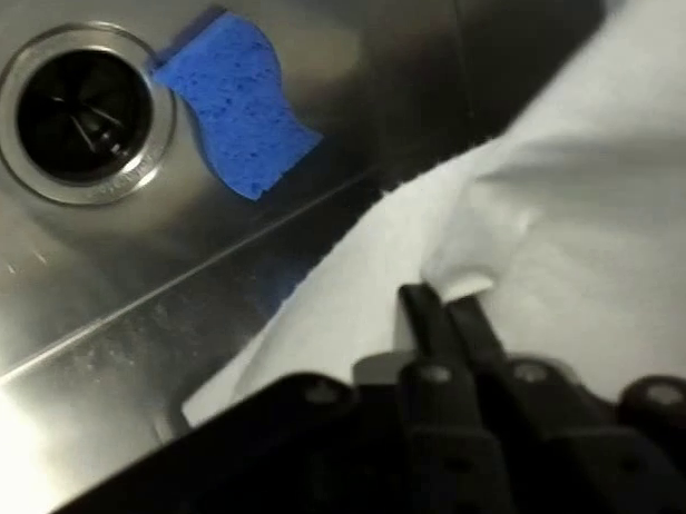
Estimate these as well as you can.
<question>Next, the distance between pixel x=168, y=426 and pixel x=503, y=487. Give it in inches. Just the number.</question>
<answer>21.2</answer>
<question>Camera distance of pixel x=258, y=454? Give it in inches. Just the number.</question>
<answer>4.1</answer>
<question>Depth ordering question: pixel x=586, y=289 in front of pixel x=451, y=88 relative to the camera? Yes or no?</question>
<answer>Yes</answer>
